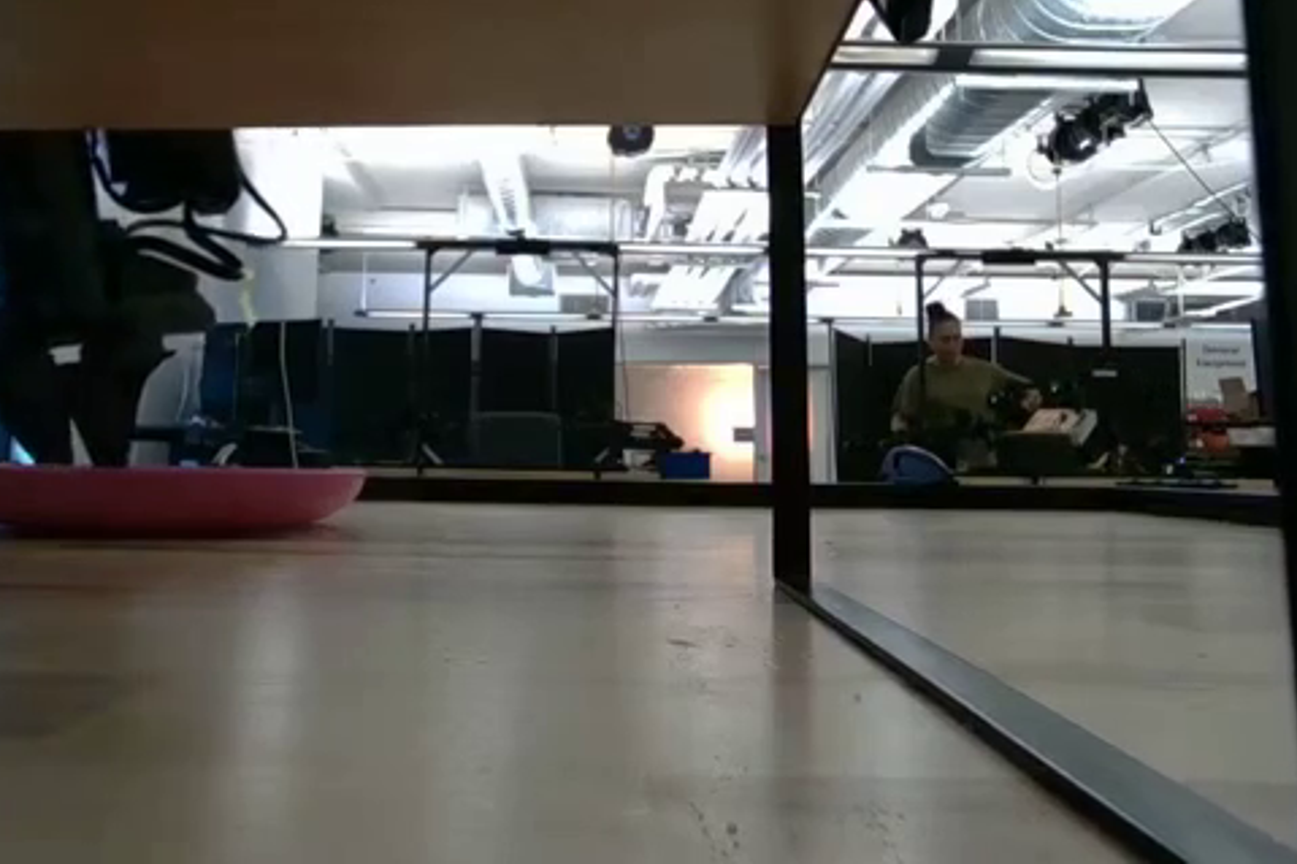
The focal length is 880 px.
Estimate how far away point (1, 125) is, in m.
0.457
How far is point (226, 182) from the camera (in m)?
0.524
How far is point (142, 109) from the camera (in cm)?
50.0
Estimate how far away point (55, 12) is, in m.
0.464
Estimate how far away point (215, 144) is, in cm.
51.2
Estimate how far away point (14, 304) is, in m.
0.463
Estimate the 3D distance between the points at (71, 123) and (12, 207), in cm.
5.6
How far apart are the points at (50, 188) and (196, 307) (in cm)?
10.1
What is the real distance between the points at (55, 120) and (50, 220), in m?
0.054
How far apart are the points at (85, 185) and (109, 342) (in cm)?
10.7
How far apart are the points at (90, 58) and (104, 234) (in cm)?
9.3
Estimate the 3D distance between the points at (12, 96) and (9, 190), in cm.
5.1
